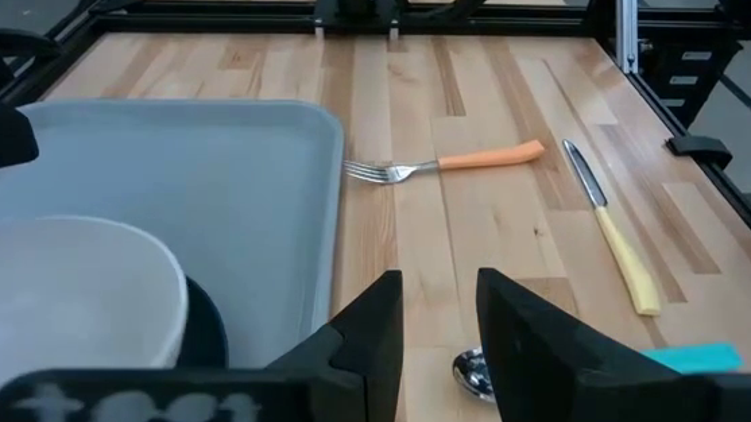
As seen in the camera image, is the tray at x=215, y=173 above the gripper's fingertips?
Yes.
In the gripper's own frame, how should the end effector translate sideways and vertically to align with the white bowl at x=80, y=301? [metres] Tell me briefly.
Shift 0.207 metres to the left and 0.084 metres down.
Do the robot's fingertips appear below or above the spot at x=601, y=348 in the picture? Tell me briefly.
In the picture, the robot's fingertips are above the spot at x=601, y=348.
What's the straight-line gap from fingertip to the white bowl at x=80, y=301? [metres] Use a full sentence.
The separation between the fingertips and the white bowl at x=80, y=301 measures 0.259 metres.
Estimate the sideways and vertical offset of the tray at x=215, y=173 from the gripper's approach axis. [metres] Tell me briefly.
It's 0.191 metres to the left and 0.050 metres down.
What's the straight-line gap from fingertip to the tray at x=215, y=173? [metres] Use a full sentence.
The separation between the fingertips and the tray at x=215, y=173 measures 0.361 metres.
